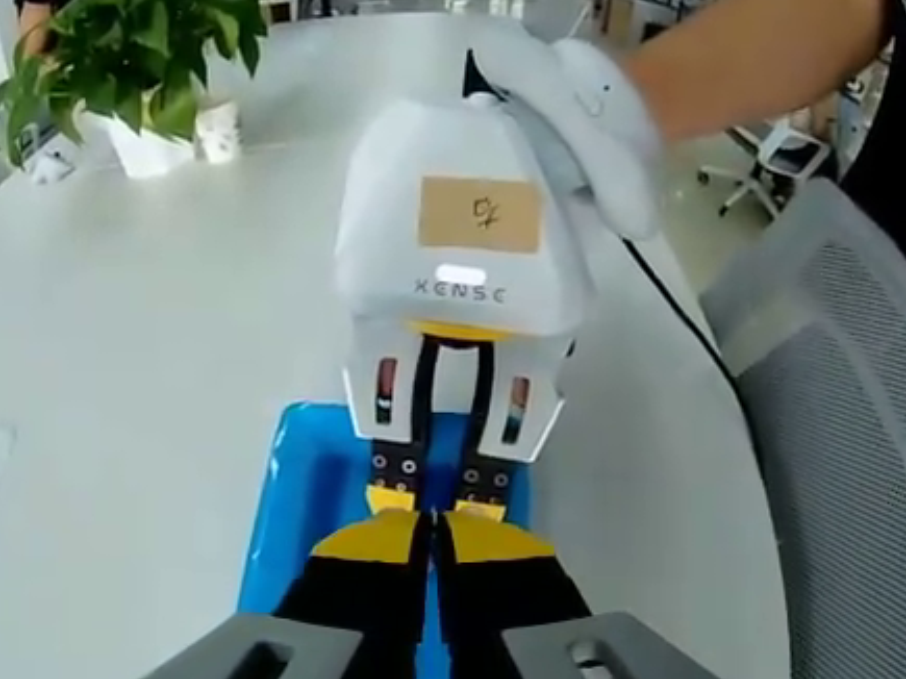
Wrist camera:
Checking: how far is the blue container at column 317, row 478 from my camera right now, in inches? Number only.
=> 9.1
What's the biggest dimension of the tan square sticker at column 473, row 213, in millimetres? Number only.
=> 25
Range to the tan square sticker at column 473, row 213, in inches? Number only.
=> 3.5
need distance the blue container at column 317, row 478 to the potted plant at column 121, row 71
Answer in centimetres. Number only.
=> 45.6
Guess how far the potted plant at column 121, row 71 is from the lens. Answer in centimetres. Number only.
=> 33.3
